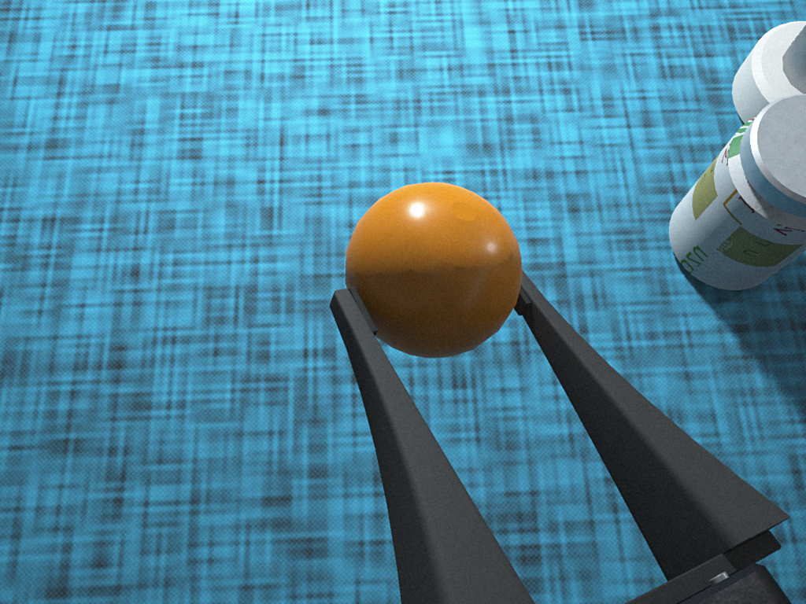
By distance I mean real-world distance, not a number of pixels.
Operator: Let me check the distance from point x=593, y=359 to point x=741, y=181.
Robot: 17 centimetres
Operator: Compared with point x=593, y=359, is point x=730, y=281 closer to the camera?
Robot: no
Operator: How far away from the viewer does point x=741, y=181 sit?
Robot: 35 centimetres
